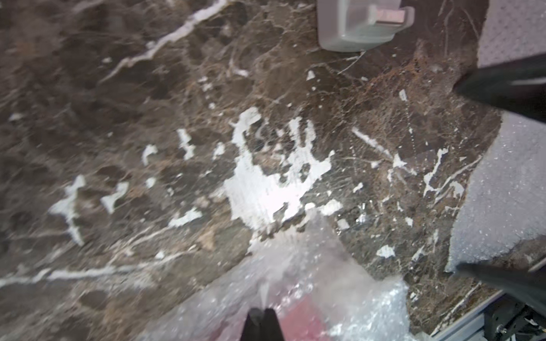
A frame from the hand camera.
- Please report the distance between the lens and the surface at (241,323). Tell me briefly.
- Somewhere near 20.0cm.
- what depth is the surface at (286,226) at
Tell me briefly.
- Depth: 22.0cm.
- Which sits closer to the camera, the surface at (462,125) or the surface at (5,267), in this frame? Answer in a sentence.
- The surface at (5,267) is closer to the camera.
